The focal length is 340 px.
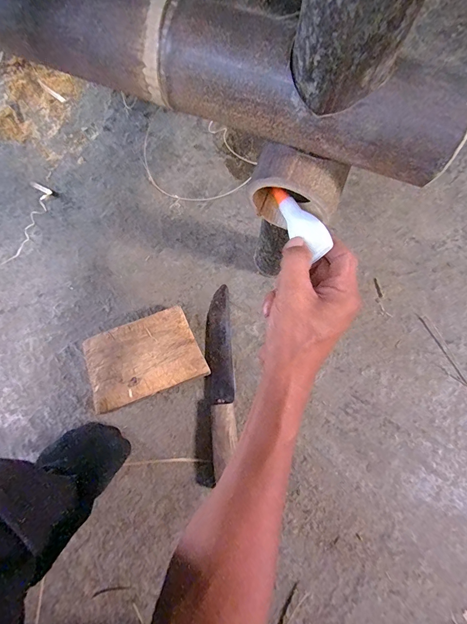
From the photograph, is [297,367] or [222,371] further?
[222,371]

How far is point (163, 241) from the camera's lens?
59.2cm

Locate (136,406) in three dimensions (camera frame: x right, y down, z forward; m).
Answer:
(-0.151, 0.146, 0.535)

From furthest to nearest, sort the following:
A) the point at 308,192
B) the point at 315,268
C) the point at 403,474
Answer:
the point at 403,474 → the point at 315,268 → the point at 308,192

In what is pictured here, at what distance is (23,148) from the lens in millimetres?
628

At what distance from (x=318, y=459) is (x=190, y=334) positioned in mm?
269

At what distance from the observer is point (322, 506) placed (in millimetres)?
505

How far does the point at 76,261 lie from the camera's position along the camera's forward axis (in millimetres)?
585

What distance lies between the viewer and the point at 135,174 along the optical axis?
2.035ft

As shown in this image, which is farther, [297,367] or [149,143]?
[149,143]

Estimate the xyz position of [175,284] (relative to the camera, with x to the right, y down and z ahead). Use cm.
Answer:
(-9.7, -4.7, 57.7)

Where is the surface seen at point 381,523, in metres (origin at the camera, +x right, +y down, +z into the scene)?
(0.213, 0.304, 0.499)

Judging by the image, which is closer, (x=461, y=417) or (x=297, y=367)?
(x=297, y=367)

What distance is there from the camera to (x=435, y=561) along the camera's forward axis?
485 millimetres

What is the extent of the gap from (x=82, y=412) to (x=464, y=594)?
1.965ft

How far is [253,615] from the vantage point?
0.839ft

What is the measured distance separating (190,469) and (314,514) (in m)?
0.192

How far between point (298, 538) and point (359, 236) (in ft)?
1.584

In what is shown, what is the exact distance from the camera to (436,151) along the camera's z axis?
0.229m

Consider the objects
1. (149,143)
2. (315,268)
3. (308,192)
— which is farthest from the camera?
(149,143)

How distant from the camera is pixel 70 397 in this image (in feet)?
1.756

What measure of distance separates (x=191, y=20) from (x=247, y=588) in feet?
1.318

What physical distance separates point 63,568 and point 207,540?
349 millimetres
